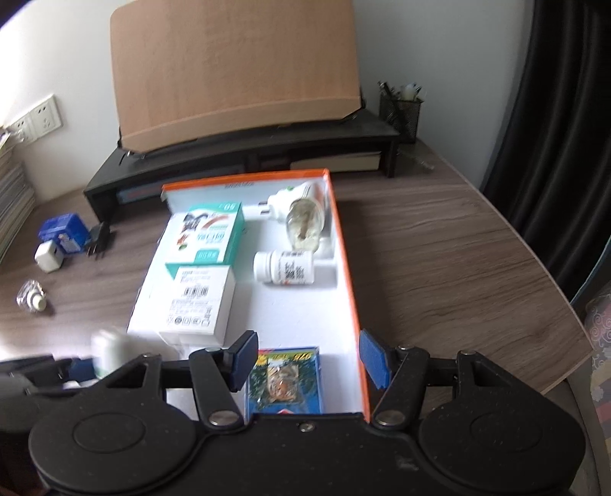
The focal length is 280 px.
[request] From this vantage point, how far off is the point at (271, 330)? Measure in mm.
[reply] 253 mm
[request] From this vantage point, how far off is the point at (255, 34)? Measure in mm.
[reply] 310 mm
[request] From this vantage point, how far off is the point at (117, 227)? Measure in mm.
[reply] 376 mm
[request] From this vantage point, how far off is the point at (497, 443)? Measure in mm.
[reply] 41 mm
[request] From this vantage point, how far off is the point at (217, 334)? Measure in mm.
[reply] 229 mm
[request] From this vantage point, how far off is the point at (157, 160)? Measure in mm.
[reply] 356 mm
